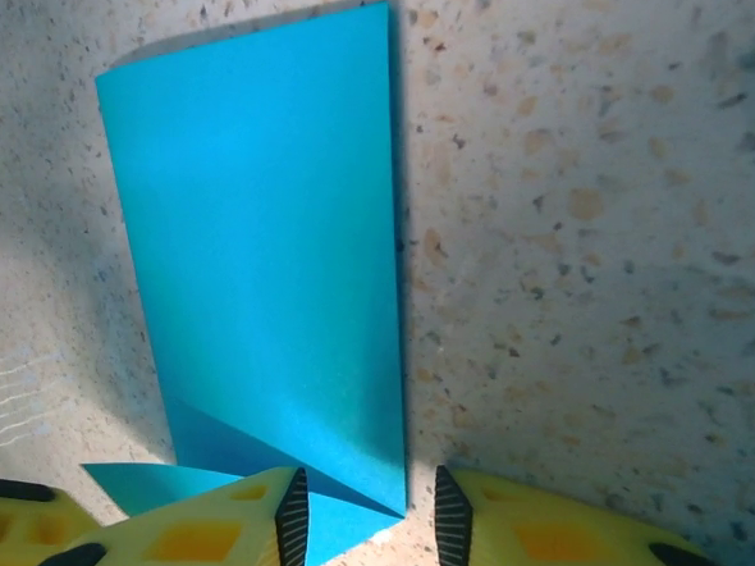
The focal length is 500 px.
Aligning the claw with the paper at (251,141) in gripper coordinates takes 2.4 cm left and 5.7 cm up.
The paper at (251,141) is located 7.2 cm from the end effector's fingertips.
